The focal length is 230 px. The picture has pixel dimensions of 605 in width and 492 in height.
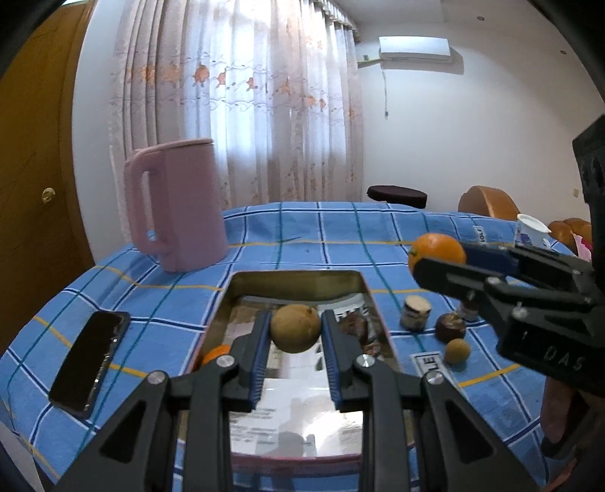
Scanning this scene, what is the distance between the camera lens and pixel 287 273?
262 millimetres

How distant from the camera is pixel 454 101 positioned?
1583mm

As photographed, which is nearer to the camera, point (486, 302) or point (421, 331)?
point (486, 302)

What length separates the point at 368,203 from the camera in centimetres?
48.7

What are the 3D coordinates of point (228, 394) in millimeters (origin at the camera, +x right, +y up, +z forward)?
(-22, -46, 66)

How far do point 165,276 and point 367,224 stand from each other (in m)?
0.392

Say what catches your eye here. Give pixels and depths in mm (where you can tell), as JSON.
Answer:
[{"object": "pink jug", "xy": [178, 204], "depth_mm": 320}, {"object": "dark fruit", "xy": [450, 327], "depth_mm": 196}, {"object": "black phone", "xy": [91, 365]}, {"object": "loose longan", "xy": [456, 351], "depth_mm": 168}, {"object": "small orange fruit", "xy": [216, 353]}, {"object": "small jar", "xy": [415, 312], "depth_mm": 217}]

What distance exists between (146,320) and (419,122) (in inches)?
108.77

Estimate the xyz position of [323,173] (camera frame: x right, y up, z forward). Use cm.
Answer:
(24.0, 73.1, 187.2)

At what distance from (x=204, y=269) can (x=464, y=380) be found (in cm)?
39.0

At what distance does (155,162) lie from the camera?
27.3 cm

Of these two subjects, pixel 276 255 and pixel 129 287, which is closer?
pixel 129 287

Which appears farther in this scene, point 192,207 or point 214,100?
point 214,100

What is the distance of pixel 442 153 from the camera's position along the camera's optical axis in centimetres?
193.6

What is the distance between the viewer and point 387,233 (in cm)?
44.0

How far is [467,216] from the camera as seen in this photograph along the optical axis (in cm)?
44.5

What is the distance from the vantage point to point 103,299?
25.4cm

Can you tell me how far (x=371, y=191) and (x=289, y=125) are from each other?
108.1 cm
